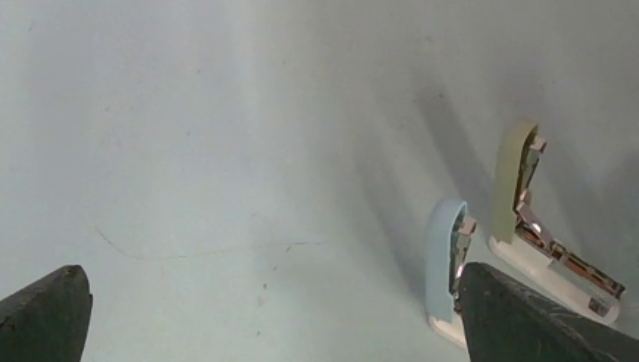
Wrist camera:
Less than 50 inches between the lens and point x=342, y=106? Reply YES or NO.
YES
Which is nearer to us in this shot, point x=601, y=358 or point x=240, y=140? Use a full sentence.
Comparing how far point x=601, y=358 and point x=240, y=140 are from the camera, the nearer is point x=601, y=358.
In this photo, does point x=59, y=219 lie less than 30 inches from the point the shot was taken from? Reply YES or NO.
YES
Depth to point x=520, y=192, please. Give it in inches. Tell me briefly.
The image puts point x=520, y=192 at a depth of 17.6 inches.
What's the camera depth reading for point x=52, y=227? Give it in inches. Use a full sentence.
From the viewpoint of this photo, point x=52, y=227 is 17.3 inches away.
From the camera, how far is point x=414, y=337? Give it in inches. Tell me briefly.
Looking through the camera, point x=414, y=337 is about 17.4 inches away.
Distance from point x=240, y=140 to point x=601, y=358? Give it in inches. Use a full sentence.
The real-world distance between point x=601, y=358 and point x=240, y=140 is approximately 17.2 inches.
